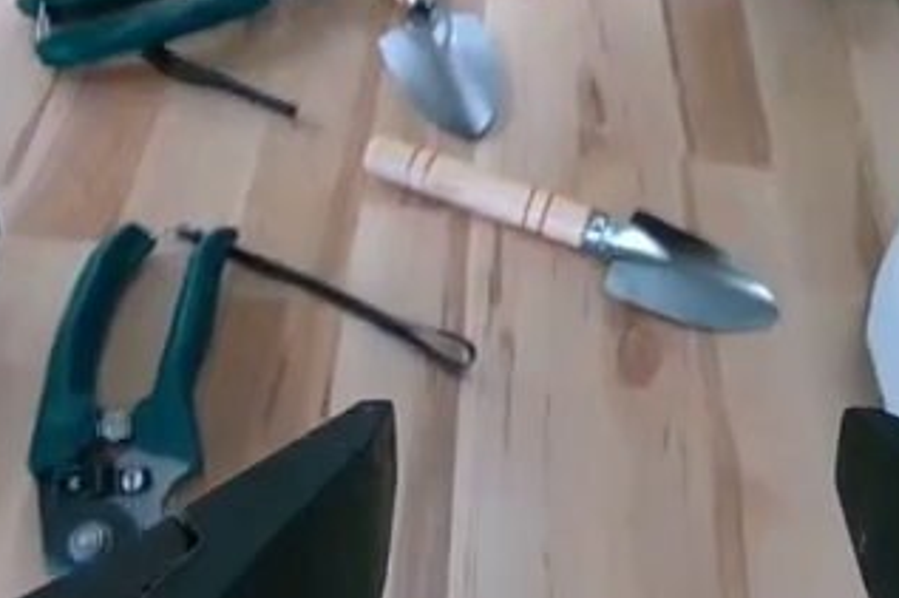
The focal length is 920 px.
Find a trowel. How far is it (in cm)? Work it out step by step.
Location: (676, 276)
Endpoints: (413, 145), (773, 325)
Apparent size = √((773 − 413)² + (325 − 145)²) = 402 px
Actual size ≈ 16.2 cm
Distance = focal length × actual size ÷ apparent size = 920 × 16.2 ÷ 402 = 37.1 cm
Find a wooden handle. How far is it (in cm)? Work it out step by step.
Location: (409, 165)
Endpoints: (366, 151), (583, 227)
Apparent size = √((583 − 366)² + (227 − 151)²) = 230 px
Actual size ≈ 9.3 cm
Distance = focal length × actual size ÷ apparent size = 920 × 9.3 ÷ 230 = 37.2 cm
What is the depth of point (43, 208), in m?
0.348
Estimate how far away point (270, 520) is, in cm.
7.5
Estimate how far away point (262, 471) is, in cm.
8.5
